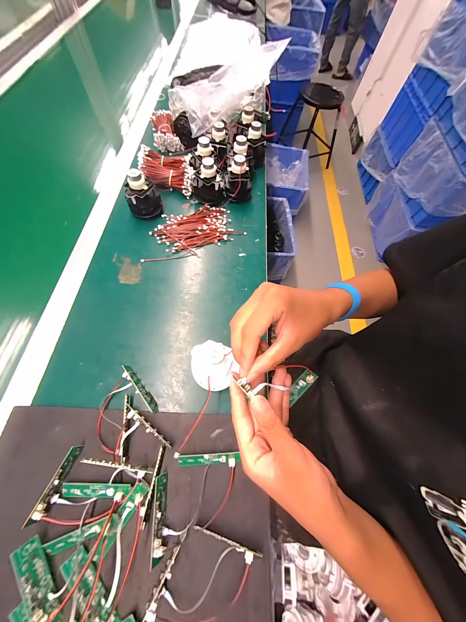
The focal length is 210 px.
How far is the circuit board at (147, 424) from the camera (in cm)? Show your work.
Opposite edges: (127, 412), (171, 445)
True span ≈ 7.5 cm
Span in pixels = sqrt((171 - 127)^2 + (445 - 412)^2) = 55 px
Depth = focal length * true span / span in pixels = 210 * 7.5 / 55 = 28.6 cm
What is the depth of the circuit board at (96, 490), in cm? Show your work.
Opposite edges: (61, 489), (129, 492)
True span ≈ 8.3 cm
Span in pixels = sqrt((129 - 61)^2 + (492 - 489)^2) = 68 px
Depth = focal length * true span / span in pixels = 210 * 8.3 / 68 = 25.6 cm
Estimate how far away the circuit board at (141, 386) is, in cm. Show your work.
Opposite edges: (124, 365), (157, 412)
True span ≈ 8.4 cm
Span in pixels = sqrt((157 - 124)^2 + (412 - 365)^2) = 57 px
Depth = focal length * true span / span in pixels = 210 * 8.4 / 57 = 30.9 cm
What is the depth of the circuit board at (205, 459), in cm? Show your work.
Opposite edges: (177, 462), (240, 458)
True span ≈ 8.2 cm
Span in pixels = sqrt((240 - 177)^2 + (462 - 458)^2) = 63 px
Depth = focal length * true span / span in pixels = 210 * 8.2 / 63 = 27.3 cm
